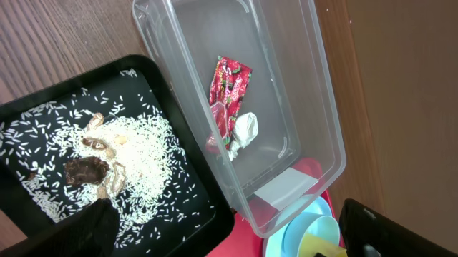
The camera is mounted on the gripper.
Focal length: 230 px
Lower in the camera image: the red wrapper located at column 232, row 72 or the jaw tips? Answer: the jaw tips
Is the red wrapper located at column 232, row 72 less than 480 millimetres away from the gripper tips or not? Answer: yes
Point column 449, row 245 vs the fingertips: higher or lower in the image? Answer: lower
